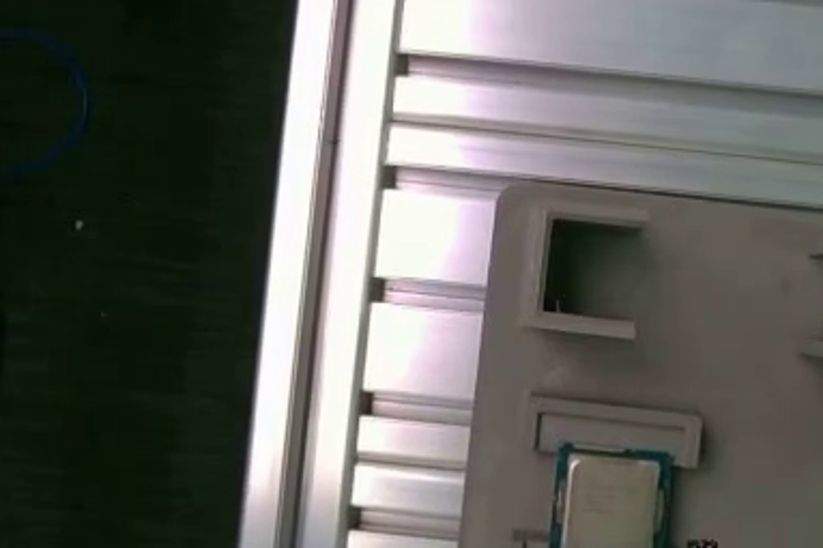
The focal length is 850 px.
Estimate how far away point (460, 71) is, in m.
0.303
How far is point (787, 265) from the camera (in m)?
0.290
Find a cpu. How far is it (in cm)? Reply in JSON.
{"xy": [611, 503], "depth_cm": 27.3}
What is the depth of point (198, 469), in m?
1.143
